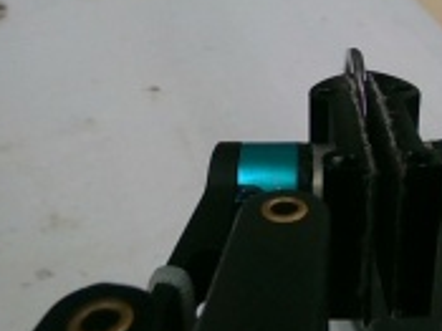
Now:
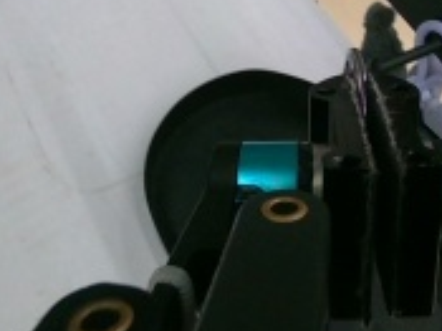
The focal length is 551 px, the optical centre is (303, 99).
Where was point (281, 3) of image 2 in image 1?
out of view
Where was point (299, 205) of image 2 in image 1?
on the gripper
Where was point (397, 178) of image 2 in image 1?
on the gripper
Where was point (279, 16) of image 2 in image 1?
out of view
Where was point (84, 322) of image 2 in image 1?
on the gripper
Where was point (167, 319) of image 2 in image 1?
on the gripper
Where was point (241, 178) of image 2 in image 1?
on the gripper
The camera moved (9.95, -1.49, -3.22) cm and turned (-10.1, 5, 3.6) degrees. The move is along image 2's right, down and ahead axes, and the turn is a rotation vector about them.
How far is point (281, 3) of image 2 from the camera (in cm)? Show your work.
Match in image 1: out of view, so can't triangulate
Depth ≈ 46.3 cm
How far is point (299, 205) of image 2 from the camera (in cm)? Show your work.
Match in image 1: it moves with the camera, so can't triangulate
Depth ≈ 7.3 cm
